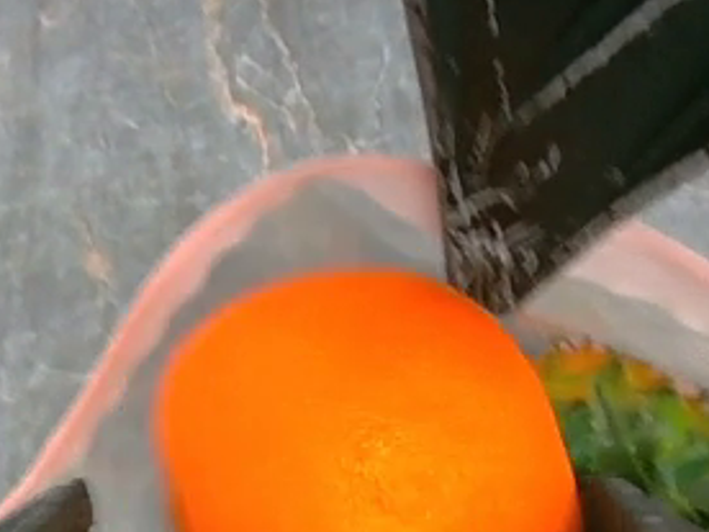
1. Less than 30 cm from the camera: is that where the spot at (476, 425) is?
yes
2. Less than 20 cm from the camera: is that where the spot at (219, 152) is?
no
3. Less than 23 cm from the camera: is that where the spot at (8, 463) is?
no
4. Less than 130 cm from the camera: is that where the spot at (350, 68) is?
yes
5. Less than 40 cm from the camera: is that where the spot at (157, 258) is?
no
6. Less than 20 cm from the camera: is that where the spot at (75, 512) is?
yes
